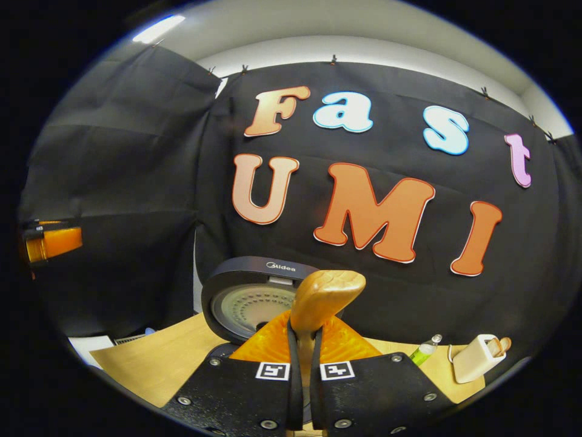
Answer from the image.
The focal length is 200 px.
If I'm looking through this camera, how far away is the spot at pixel <379, 331>? 58.2 cm
Distance between the spot at pixel <287, 153> and the spot at pixel <322, 209> please 28.0 cm
Do you think the spot at pixel <185, 111> or the spot at pixel <427, 123> is closer to the camera? the spot at pixel <427, 123>
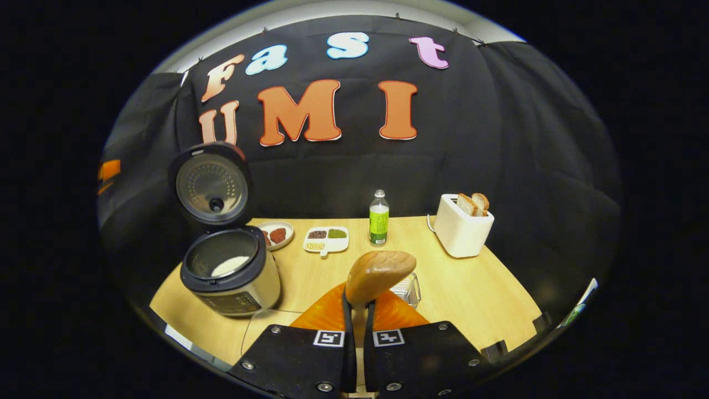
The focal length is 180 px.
If I'm looking through this camera, how far away is the spot at pixel <450, 101>? 57.2 cm
Distance between the spot at pixel <397, 138> and the spot at pixel <489, 234> please 73.1 cm
Do you think the spot at pixel <489, 234> or the spot at pixel <426, 82> is closer to the camera? the spot at pixel <426, 82>
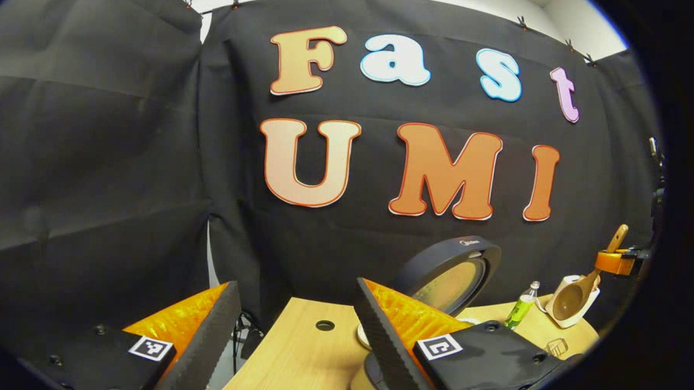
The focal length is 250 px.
If I'm looking through this camera, how far away is the spot at pixel <118, 293>? 39.2 cm
Distance between the spot at pixel <414, 347> and the spot at pixel <289, 98> please 80.4 cm
Do you think the spot at pixel <414, 347> or the spot at pixel <438, 49> is closer to the camera? the spot at pixel <414, 347>
